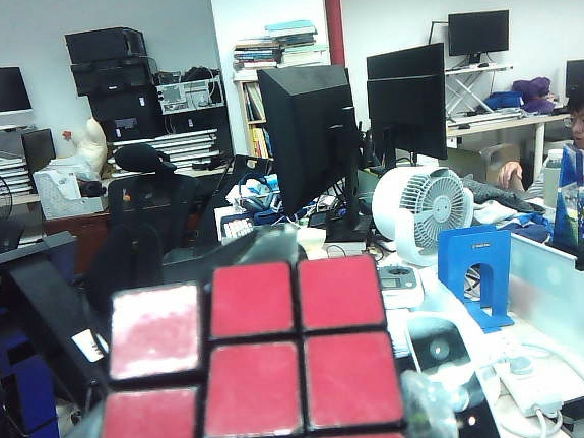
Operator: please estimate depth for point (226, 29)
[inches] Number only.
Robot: 126.3
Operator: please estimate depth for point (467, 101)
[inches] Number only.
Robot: 147.9
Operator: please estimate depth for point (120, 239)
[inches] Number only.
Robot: 77.1
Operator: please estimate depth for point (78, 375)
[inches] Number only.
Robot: 13.4
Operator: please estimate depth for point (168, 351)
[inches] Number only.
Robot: 3.6
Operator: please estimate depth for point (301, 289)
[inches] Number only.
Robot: 3.9
